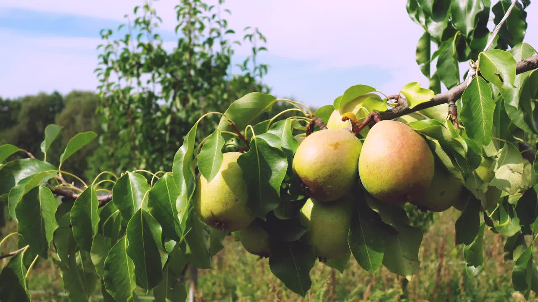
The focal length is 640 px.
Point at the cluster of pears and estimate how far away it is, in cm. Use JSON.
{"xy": [335, 183], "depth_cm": 57.1}
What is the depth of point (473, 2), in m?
0.886
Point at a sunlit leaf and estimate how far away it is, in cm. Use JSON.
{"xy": [37, 219], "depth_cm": 67.2}
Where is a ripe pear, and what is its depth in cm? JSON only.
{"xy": [395, 163], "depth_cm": 55.6}
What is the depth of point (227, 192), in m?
0.596
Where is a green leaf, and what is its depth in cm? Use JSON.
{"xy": [185, 172], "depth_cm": 59.1}
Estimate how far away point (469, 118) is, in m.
0.597
